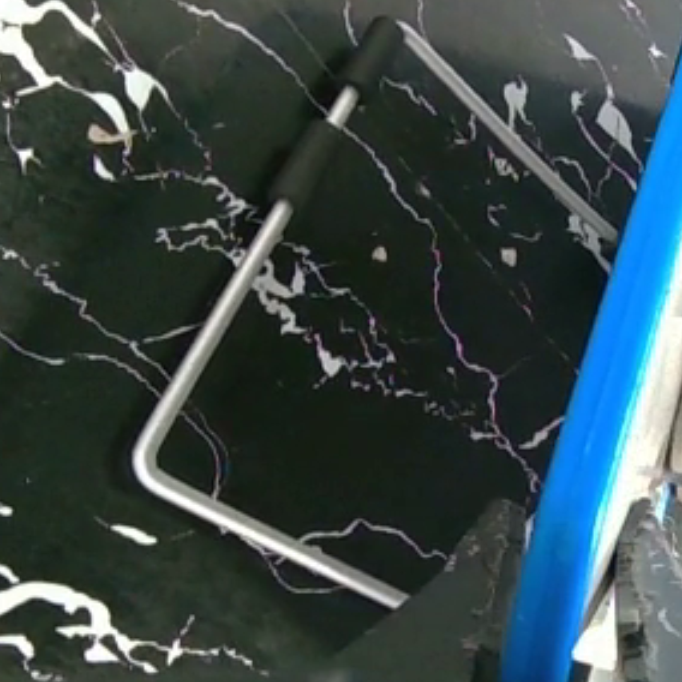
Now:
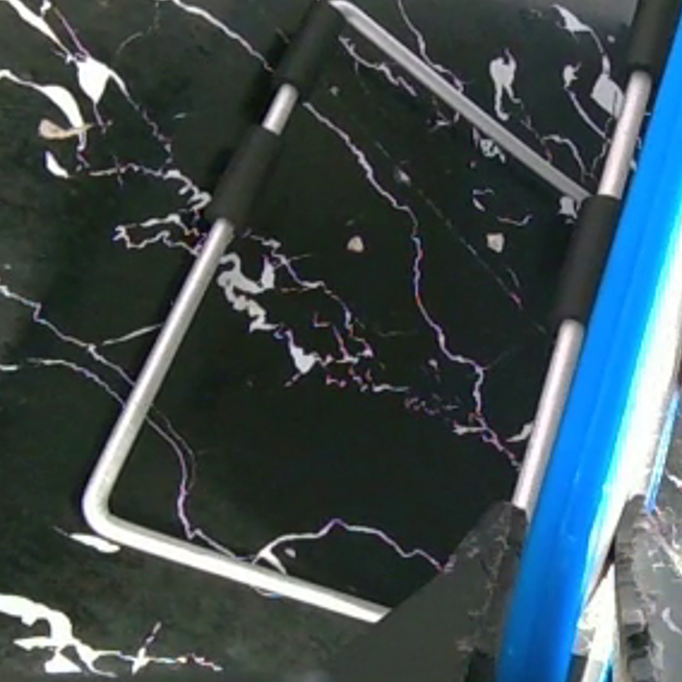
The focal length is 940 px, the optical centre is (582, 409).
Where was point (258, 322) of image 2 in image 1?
[288, 326]
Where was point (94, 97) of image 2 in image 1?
[140, 105]
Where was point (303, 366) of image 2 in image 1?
[330, 369]
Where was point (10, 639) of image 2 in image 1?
[52, 627]
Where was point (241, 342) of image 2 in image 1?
[272, 344]
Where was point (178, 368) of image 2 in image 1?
[214, 367]
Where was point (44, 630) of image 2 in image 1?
[84, 618]
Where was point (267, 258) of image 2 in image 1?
[298, 264]
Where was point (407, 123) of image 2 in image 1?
[426, 140]
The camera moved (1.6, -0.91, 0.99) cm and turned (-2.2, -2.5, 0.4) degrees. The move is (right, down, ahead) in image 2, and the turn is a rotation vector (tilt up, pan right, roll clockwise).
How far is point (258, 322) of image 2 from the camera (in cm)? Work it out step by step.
Match in image 1: (288, 326)
Lens distortion: small
Without the rotation = (288, 326) rotated by (2.2, 2.5, -0.4) degrees = (331, 293)
Shift in x = 331 − 258 = 73 px
Pixels from centre = 331 − 582 = -251 px
Depth = (focal length × move right − pixels from centre × move ahead) / shift = (940 × 1.6 − (-251) × 0.99) / 73 = (1504 − (-248.49)) / 73 = 1752.49 / 73 = 24.0 cm
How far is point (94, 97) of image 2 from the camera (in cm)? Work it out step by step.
Match in image 1: (140, 105)
Lens distortion: small
Without the rotation = (140, 105) rotated by (2.2, 2.5, -0.4) degrees = (182, 74)
Shift in x = 182 − 94 = 88 px
Pixels from centre = 182 − 582 = -400 px
Depth = (focal length × move right − pixels from centre × move ahead) / shift = (940 × 1.6 − (-400) × 0.99) / 88 = (1504 − (-396)) / 88 = 1900 / 88 = 21.6 cm
